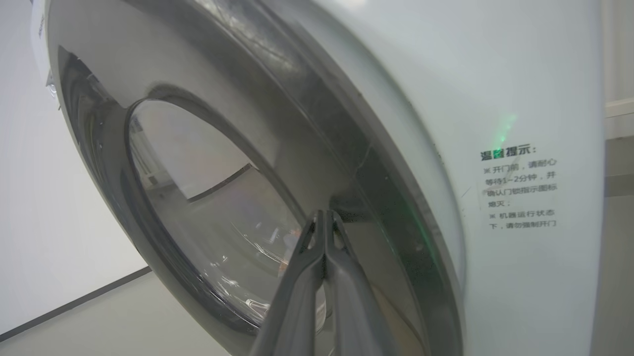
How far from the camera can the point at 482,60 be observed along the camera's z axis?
0.108 meters

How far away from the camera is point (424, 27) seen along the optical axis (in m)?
0.113

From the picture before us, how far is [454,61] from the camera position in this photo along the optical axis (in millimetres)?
113
